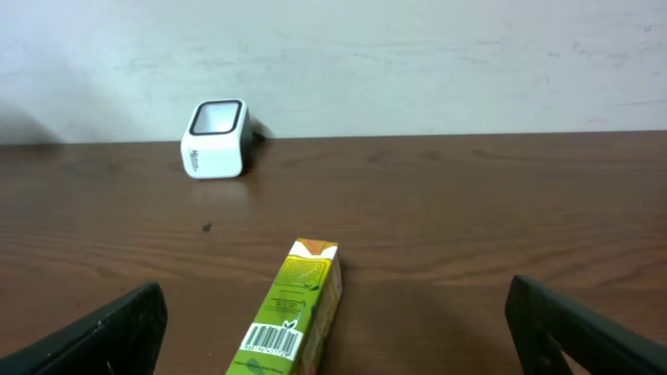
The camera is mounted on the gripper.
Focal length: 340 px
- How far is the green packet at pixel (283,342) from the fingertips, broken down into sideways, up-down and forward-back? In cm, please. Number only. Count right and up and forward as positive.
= [-2.8, -9.8, 7.3]
